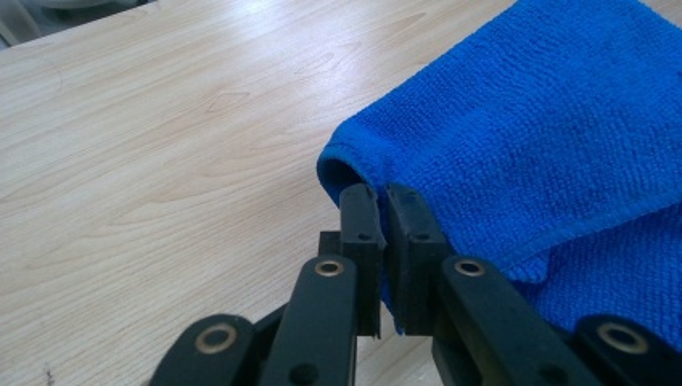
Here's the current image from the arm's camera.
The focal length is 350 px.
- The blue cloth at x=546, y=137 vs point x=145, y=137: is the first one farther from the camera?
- no
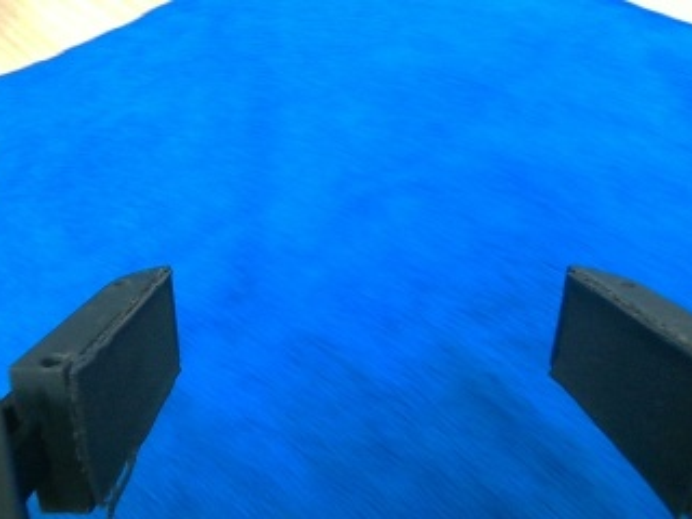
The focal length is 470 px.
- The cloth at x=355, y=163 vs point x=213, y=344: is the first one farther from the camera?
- yes
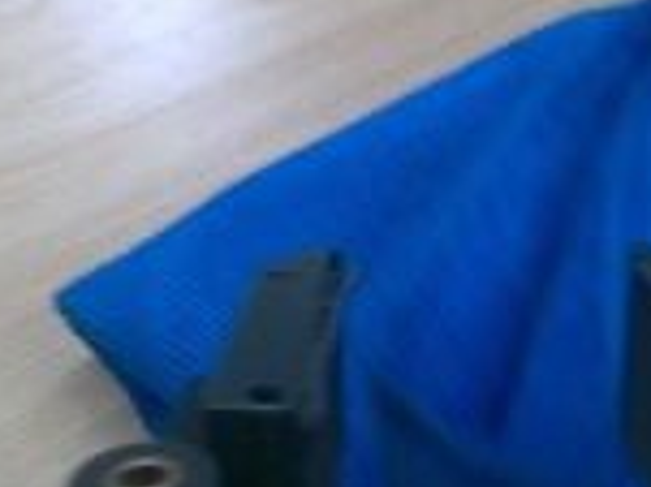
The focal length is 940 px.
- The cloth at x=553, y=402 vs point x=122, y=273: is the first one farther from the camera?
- no
